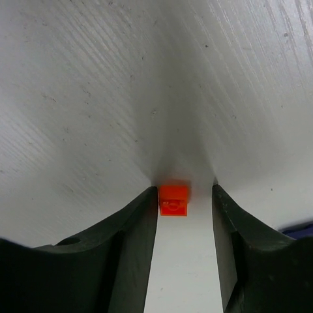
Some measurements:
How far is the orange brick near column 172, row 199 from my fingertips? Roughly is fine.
1 cm.
